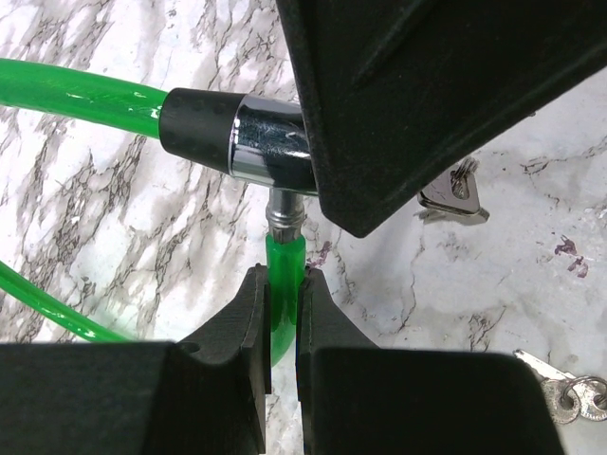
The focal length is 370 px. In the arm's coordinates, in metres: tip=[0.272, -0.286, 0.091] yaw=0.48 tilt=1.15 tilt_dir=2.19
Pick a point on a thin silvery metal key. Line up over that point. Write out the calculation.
Thin silvery metal key: at (586, 392)
Spot straight below the gripper: (333, 295)
Gap right in the image ≈ 0.121 m
Gap up in the image ≈ -0.049 m
Image right, in the arm's axes = (cos(yaw), sin(yaw)) = (cos(0.48), sin(0.48)) = (0.887, 0.462)
Image up, in the arm's axes = (-sin(yaw), cos(yaw)) = (-0.462, 0.887)
Move = gap right · image right + gap up · image up = 0.121 · (0.887, 0.462) + (-0.049) · (-0.462, 0.887) = (0.130, 0.012) m
New position = tip + move = (0.272, -0.286) + (0.130, 0.012) = (0.402, -0.274) m
Distance to move = √(0.130² + 0.012²) = 0.131 m
Already lined up (within 0.02 m)? 0.131 ≥ 0.02, so no
